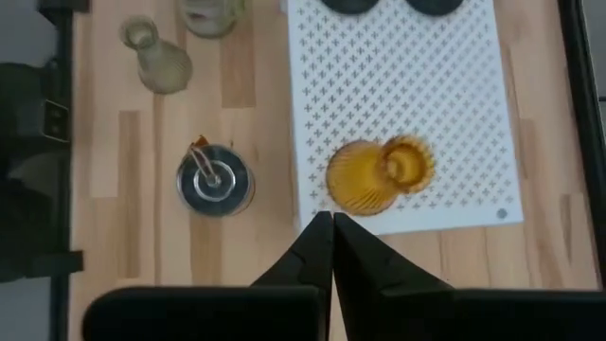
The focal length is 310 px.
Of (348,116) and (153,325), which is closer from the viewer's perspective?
(153,325)

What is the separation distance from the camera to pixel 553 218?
0.453 metres

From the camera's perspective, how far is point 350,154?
0.260 metres

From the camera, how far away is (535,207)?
0.452m

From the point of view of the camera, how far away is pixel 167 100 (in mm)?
404

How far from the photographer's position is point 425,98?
29.9 cm

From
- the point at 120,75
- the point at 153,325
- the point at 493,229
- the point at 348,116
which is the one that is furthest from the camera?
the point at 493,229

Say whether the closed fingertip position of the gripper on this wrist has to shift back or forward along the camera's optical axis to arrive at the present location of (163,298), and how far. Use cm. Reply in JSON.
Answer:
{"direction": "back", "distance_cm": 7.4}

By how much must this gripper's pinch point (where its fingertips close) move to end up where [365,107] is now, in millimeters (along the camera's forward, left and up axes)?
(182, -47, 79)

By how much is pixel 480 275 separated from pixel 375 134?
0.286 metres

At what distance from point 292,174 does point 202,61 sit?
19.7 centimetres

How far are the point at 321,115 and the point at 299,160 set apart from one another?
0.047 meters

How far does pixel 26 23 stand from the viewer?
0.397 m

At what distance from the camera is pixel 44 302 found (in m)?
0.353

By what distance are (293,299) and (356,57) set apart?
0.964 feet

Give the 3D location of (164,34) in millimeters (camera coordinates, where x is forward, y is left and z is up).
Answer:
(416, 189, 187)

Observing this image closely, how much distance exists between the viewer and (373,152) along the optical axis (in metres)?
0.237

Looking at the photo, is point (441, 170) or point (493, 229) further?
point (493, 229)

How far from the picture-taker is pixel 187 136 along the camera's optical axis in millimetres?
399

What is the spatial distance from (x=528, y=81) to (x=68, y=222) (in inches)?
26.60

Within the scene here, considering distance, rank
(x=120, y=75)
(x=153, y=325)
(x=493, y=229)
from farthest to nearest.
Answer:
(x=493, y=229), (x=120, y=75), (x=153, y=325)

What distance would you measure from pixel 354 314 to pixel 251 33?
432 millimetres

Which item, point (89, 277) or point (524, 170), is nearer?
point (89, 277)

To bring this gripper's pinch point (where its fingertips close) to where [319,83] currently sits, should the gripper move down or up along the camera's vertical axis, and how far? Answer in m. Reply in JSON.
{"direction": "up", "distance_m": 0.101}

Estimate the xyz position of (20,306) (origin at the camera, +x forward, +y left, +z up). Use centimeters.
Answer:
(34.3, 31.6, -15.0)

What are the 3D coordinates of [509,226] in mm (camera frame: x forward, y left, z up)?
(442, -298, -79)

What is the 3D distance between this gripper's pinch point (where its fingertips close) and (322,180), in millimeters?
169
